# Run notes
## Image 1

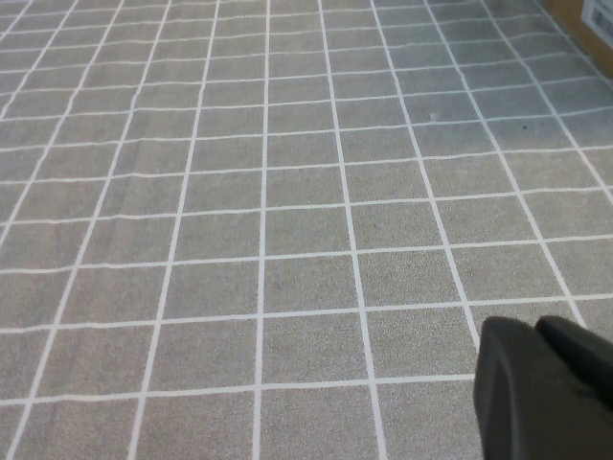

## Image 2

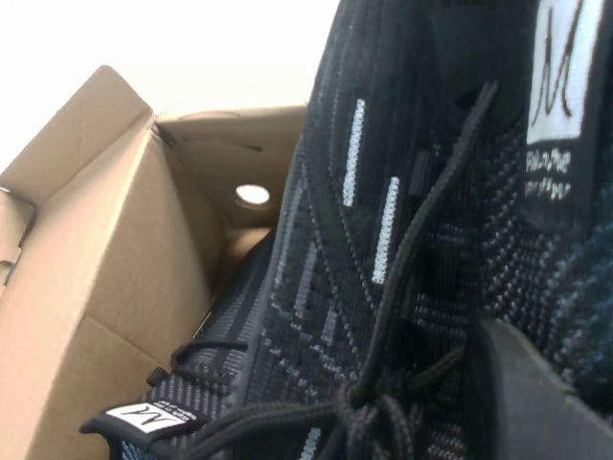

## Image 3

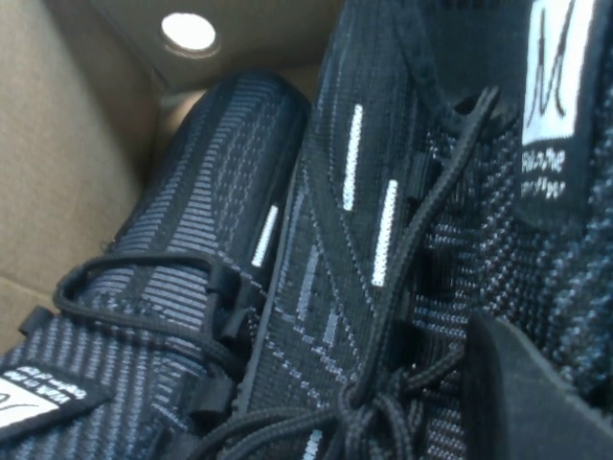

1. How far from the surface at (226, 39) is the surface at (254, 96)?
Estimated: 0.055 meters.
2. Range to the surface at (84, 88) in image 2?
It's about 0.359 meters away.
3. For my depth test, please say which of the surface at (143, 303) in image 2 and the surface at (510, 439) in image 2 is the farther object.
The surface at (143, 303) in image 2, I'd say.
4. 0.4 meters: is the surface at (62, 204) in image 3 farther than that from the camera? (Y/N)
N
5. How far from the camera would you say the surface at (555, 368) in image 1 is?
I'd say 0.089 meters.
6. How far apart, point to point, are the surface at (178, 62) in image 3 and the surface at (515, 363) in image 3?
Estimated: 0.232 meters.
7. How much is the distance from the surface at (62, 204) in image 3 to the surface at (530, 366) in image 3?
The distance is about 0.186 meters.
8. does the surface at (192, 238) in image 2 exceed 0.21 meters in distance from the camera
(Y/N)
Y
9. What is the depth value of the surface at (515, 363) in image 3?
The camera is 0.090 meters from the surface at (515, 363) in image 3.
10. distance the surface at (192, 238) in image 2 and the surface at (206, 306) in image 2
Looks like 0.048 meters.
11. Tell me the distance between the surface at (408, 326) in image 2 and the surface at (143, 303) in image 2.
Best guess: 0.240 meters.
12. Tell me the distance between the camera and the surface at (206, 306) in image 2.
Around 0.397 meters.
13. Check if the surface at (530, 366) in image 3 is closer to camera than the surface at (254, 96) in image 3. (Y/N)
Y
